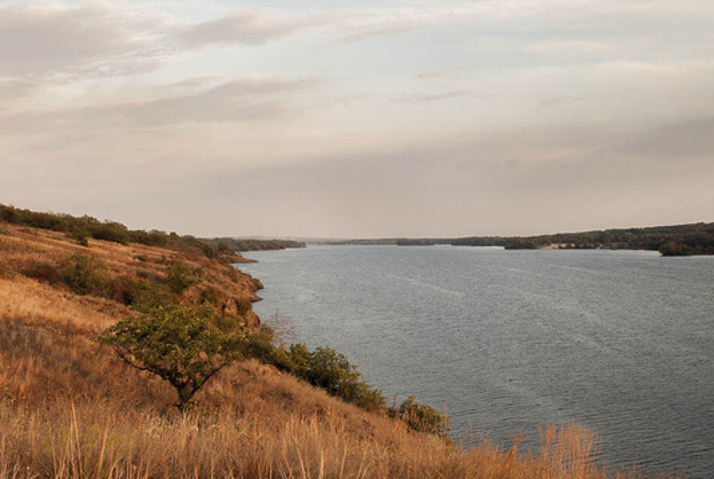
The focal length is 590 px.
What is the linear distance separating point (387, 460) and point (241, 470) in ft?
5.45

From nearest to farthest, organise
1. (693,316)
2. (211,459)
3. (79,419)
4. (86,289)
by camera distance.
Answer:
(211,459) → (79,419) → (86,289) → (693,316)

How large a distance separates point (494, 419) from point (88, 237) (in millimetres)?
60481

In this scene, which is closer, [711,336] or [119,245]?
[711,336]

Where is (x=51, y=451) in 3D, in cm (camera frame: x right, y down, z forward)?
(-252, 175, 454)

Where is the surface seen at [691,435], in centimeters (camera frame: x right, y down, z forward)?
(1325, 798, 2629)

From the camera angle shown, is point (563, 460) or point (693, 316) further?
point (693, 316)

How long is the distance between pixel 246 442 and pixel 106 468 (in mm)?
1744

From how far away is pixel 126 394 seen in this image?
14.5 m

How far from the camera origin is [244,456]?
5316mm

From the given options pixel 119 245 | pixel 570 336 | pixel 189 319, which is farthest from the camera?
pixel 119 245

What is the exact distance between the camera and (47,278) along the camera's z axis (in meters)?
37.2

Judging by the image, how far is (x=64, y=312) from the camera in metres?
23.2

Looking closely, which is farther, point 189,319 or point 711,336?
point 711,336

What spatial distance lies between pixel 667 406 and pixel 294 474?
1168 inches

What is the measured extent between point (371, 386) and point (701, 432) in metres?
14.6

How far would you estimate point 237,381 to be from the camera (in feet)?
68.7

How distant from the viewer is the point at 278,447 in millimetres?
5743

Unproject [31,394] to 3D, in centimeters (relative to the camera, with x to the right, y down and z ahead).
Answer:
(-630, 300, 1060)

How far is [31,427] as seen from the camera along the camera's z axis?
16.3ft

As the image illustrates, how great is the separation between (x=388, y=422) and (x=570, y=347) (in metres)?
26.2

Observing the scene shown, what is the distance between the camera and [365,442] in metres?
7.44

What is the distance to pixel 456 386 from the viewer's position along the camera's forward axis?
3308 centimetres
